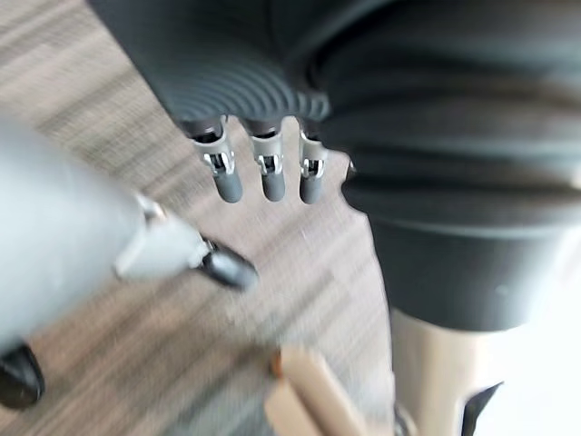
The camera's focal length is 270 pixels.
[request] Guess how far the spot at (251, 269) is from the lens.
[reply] About 54.7 centimeters
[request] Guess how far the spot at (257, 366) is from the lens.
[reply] About 56.5 centimeters
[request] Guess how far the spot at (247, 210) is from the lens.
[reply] About 57.2 centimeters
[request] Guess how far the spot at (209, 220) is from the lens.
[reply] About 55.1 centimeters
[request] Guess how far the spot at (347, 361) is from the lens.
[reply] About 61.0 centimeters
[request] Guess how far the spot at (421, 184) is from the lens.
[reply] About 6.6 centimeters
